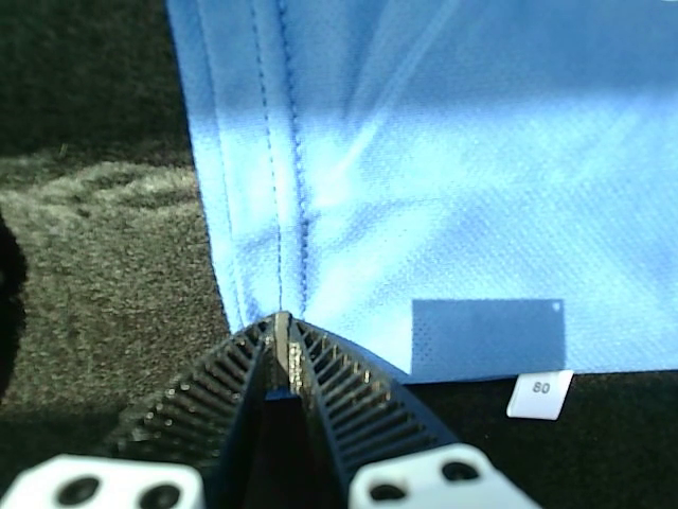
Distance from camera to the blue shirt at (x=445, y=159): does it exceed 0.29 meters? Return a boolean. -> false
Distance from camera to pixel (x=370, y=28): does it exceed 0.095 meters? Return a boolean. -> true
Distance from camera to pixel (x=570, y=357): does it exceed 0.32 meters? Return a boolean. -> false
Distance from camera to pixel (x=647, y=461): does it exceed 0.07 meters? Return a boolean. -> true
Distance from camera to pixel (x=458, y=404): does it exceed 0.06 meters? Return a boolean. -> true
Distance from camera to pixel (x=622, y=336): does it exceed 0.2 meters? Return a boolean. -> false
